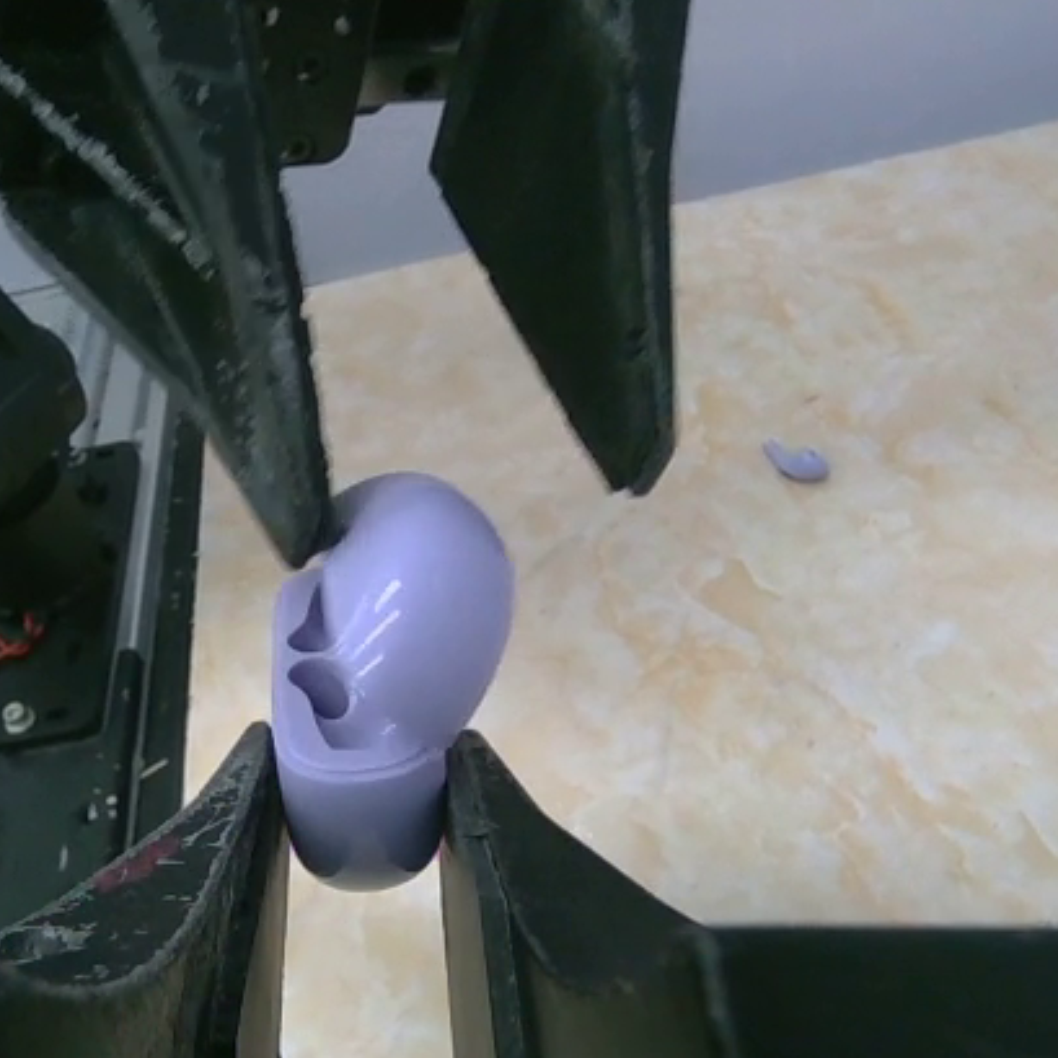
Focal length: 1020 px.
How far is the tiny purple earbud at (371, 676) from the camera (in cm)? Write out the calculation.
Real span: about 5.0 cm
Edges: (308, 869), (437, 481)
Span in pixels = sqrt((437 - 308)^2 + (869 - 481)^2) = 409 px
Distance = focal length * real span / span in pixels = 1020 * 5.0 / 409 = 12.5 cm
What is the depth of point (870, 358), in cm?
51.3
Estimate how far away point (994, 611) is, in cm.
40.0
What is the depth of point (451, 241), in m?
0.718
